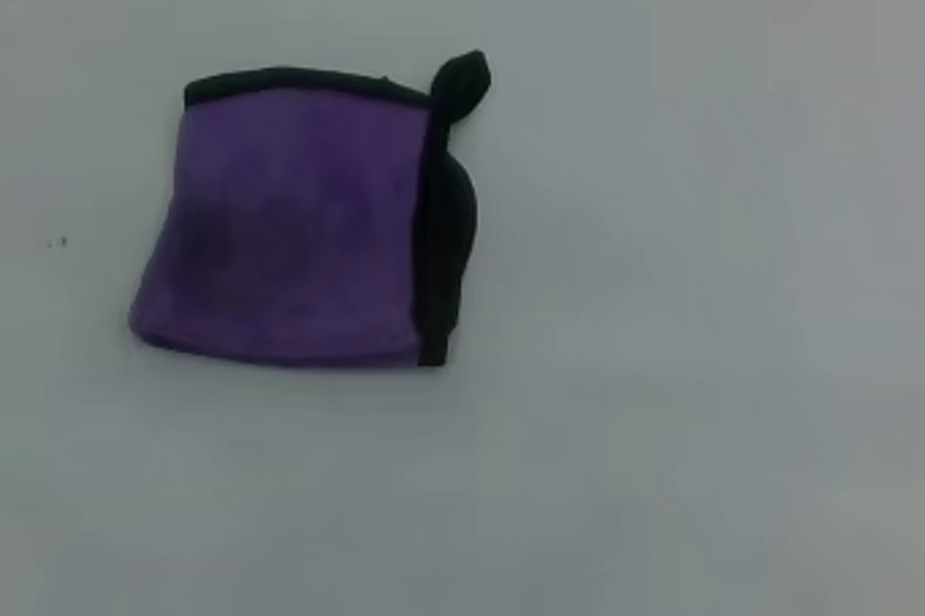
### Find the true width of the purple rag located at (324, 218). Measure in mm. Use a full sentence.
The purple rag located at (324, 218) is roughly 109 millimeters across.

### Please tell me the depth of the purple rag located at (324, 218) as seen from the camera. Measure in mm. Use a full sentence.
In camera coordinates, the purple rag located at (324, 218) has a depth of 588 millimeters.

